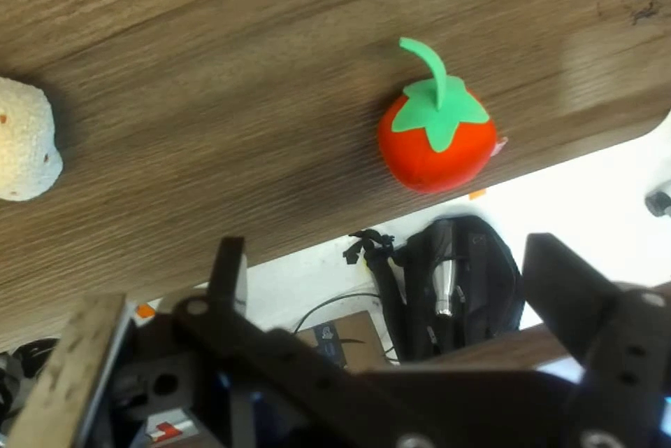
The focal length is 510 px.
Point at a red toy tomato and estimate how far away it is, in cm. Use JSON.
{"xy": [437, 153], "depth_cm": 21.7}
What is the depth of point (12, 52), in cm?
20.0
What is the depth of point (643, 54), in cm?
26.0
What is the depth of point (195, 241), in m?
0.289
